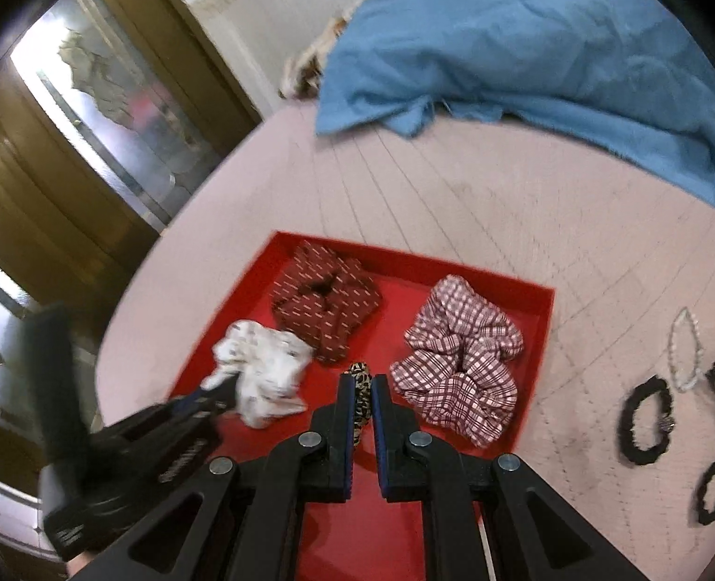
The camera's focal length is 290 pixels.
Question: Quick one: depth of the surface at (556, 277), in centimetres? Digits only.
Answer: 17.9

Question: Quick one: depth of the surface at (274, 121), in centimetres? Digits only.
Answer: 58.3

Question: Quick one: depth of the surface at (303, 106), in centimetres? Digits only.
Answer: 55.9

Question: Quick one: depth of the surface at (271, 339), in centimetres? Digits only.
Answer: 19.4

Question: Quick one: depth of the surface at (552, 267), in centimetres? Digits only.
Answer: 18.5

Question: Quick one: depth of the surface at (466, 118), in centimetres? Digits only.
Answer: 34.4

